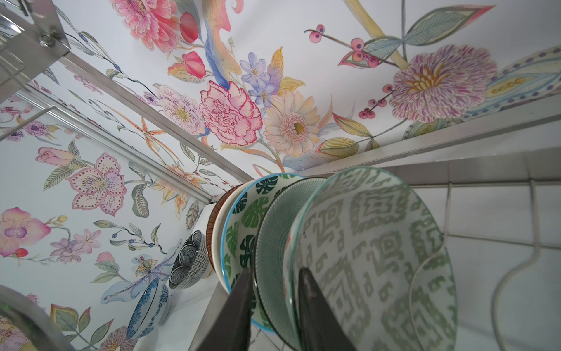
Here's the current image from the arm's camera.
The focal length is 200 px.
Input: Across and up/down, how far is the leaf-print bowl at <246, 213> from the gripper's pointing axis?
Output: left by 2.2 cm; down by 2.9 cm
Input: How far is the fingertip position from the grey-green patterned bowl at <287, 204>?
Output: approximately 6.0 cm
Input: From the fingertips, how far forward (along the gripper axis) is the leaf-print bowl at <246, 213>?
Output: approximately 7.9 cm
